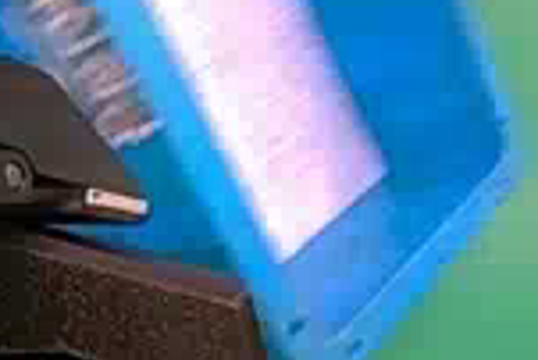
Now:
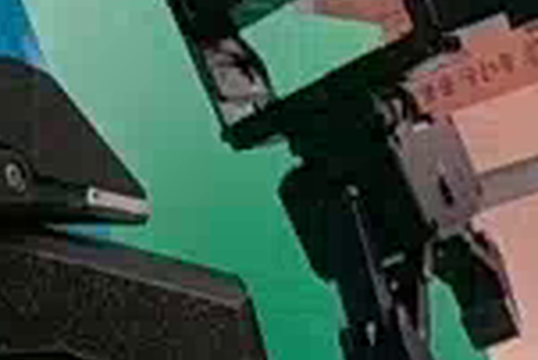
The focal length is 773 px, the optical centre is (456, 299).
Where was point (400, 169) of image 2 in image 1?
out of view
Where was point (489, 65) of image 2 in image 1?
out of view
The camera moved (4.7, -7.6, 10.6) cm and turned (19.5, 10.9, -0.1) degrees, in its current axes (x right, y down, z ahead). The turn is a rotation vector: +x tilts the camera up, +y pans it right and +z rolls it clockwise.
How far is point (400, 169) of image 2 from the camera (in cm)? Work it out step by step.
Match in image 1: out of view, so can't triangulate
Depth ≈ 27.8 cm
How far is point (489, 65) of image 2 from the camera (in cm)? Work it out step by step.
Match in image 1: out of view, so can't triangulate
Depth ≈ 214.7 cm
